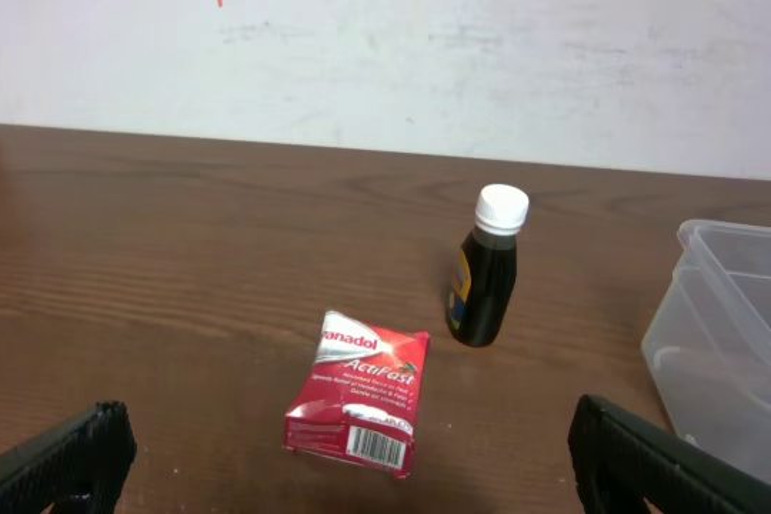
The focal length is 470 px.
[INFO] the bottle horizontal side vs hand: right
[INFO] end effector tip to the red Panadol packet distance: 15 cm
[INFO] approach-axis distance from fingertips to the bottle: 19 cm
